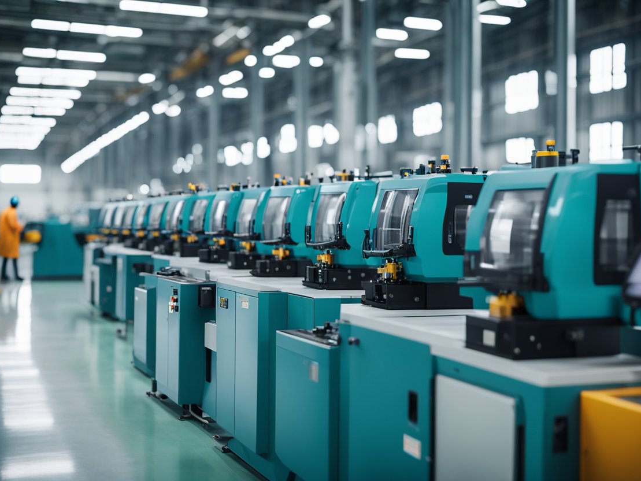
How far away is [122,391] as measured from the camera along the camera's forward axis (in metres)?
5.20

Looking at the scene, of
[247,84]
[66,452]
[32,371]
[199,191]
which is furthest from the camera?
[247,84]

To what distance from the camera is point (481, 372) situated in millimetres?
1993

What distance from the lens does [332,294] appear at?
3379 millimetres

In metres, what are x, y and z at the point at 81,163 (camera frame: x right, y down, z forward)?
(-10.46, -3.35, 31.19)

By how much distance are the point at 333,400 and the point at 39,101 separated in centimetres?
1650

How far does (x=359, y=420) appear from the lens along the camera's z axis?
2.62m

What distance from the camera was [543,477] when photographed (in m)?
1.77

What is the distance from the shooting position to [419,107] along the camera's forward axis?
1393cm

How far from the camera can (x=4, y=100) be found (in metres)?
17.5

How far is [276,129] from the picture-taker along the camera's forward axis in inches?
734

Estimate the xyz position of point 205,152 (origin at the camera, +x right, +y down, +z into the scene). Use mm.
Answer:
(-3446, -2640, 21371)

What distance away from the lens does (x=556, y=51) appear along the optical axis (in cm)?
610

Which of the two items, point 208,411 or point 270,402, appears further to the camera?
point 208,411

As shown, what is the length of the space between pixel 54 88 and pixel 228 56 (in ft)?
18.3

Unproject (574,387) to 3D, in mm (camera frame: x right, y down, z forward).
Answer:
(645, 372, 1814)

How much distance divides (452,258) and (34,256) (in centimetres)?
1194

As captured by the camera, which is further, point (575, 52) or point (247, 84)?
point (247, 84)

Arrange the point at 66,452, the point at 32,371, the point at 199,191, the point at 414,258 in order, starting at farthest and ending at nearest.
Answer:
1. the point at 199,191
2. the point at 32,371
3. the point at 66,452
4. the point at 414,258

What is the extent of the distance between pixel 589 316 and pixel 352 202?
178cm

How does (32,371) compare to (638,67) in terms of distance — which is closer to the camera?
(32,371)

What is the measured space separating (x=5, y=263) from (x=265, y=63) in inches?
243

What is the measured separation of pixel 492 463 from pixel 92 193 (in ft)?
97.6
